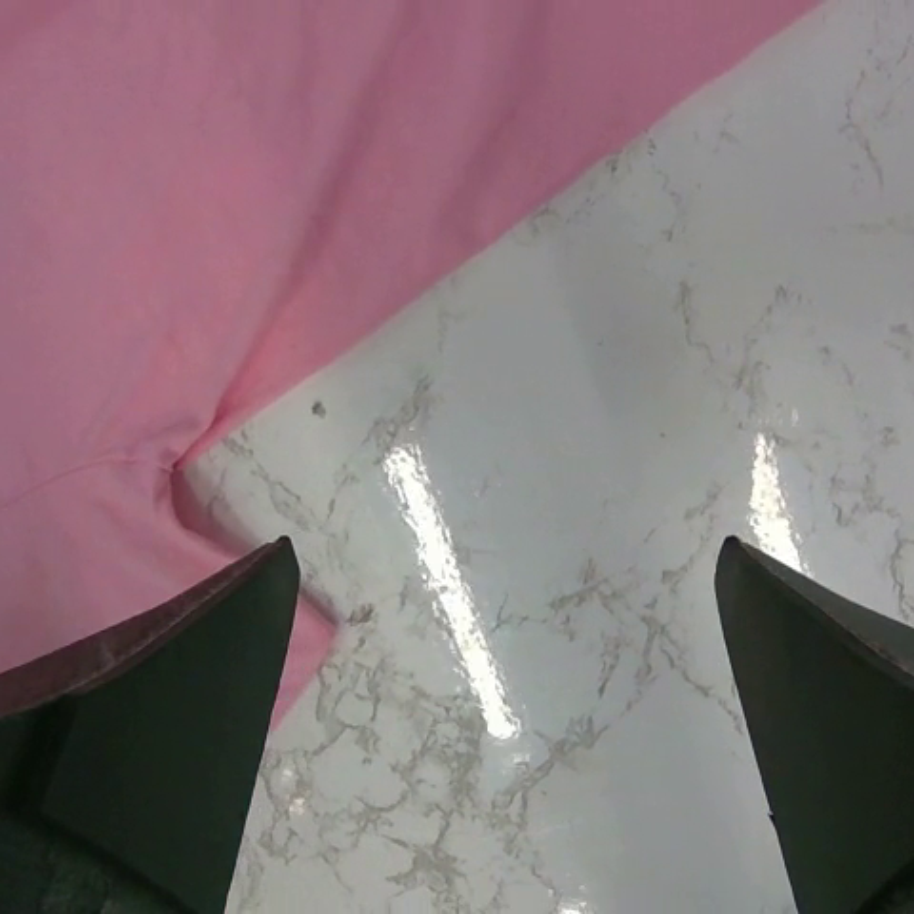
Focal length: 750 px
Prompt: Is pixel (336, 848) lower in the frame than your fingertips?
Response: Yes

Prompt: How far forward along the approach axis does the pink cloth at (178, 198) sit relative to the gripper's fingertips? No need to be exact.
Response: 179mm

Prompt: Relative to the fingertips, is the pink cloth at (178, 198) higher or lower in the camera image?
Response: Higher

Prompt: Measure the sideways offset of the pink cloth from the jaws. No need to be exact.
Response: Left: 125mm

